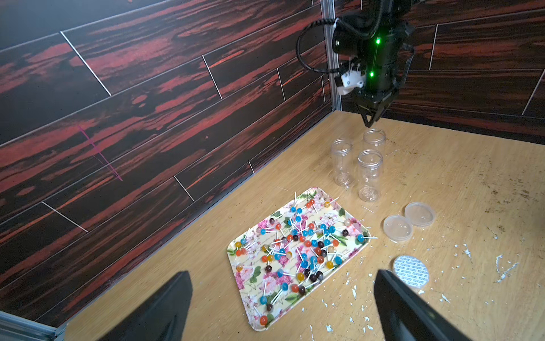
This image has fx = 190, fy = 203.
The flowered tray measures 0.207 m across.
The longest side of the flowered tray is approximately 0.301 m.
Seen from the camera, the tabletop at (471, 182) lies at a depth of 0.442 m.
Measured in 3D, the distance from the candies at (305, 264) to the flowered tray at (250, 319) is 0.143 m.
